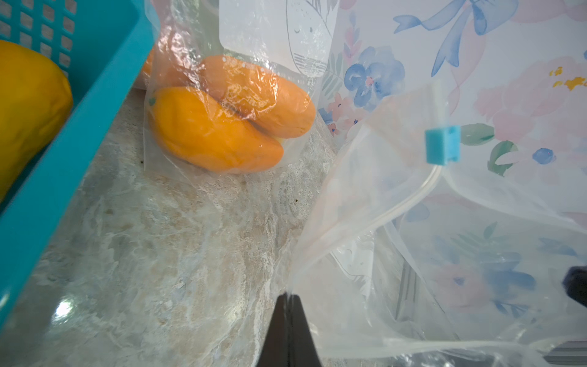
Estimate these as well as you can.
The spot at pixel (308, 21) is 16.2 cm above the counter.
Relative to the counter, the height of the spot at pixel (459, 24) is 32.1 cm.
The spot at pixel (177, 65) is 9.0 cm above the counter.
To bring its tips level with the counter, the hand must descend 14.0 cm.
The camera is 22.1 cm above the counter.
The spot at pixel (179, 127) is 6.7 cm above the counter.
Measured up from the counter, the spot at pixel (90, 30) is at 7.1 cm.
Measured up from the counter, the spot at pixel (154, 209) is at 0.0 cm.
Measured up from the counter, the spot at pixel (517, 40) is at 37.2 cm.
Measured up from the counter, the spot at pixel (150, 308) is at 0.0 cm.
